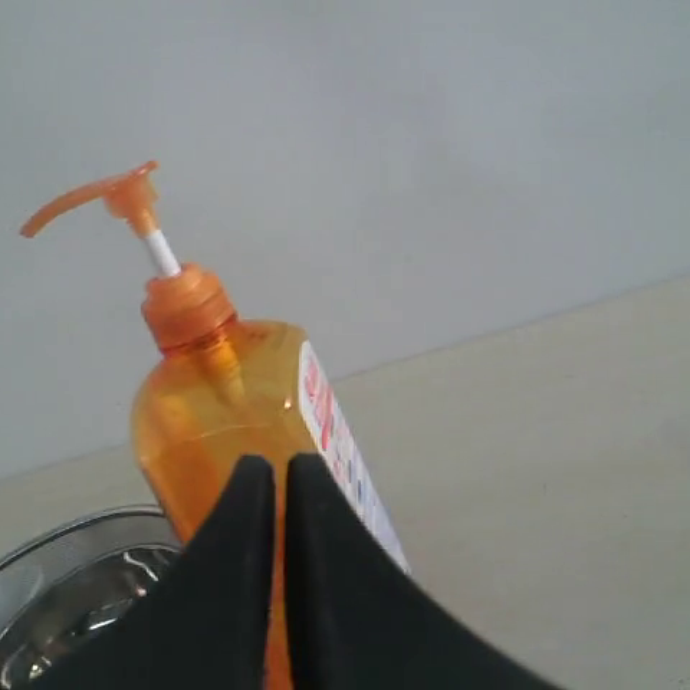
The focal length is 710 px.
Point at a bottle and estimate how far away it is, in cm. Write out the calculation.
Position in the image: (237, 387)
Endpoints: (137, 460), (320, 368)
Size in pixels = √((320 − 137)² + (460 − 368)²) = 205 px
Real size ≈ 8.7 cm
Depth = focal length × real size / size in pixels = 710 × 8.7 / 205 = 30.1 cm
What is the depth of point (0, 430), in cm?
78.3
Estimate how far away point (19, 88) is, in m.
0.621
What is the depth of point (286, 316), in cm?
69.1
